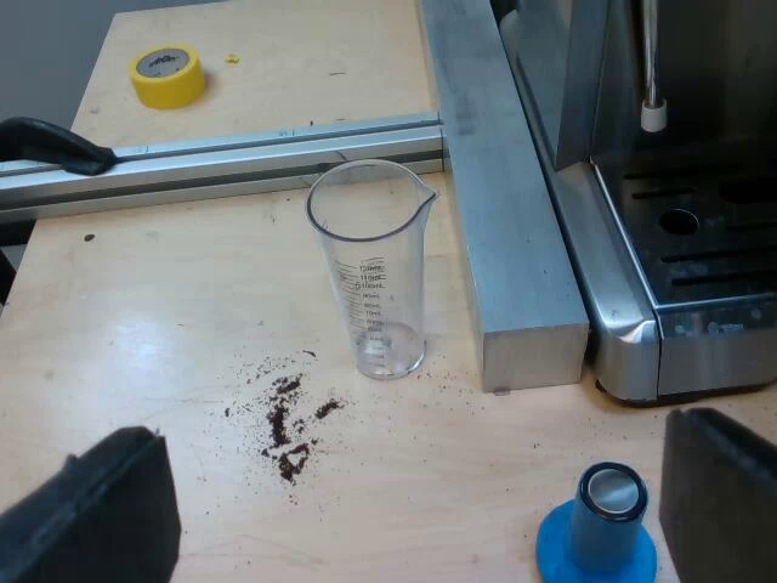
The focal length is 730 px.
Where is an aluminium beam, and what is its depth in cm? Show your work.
Pixel: (498, 208)
Opposite edges: (454, 199), (544, 183)
Apparent size = √((544 − 454)² + (199 − 183)²) = 91 px
True size ≈ 5.1 cm
Depth = focal length × true size / apparent size = 730 × 5.1 / 91 = 40.9 cm
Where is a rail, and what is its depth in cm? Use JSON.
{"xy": [232, 151], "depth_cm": 51.8}
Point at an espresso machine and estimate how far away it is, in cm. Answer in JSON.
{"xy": [644, 193], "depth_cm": 39.4}
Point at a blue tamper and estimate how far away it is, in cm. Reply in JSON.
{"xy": [601, 536], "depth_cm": 27.5}
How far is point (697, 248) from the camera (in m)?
0.37
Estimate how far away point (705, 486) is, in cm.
10.3
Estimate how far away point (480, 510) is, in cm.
34.7
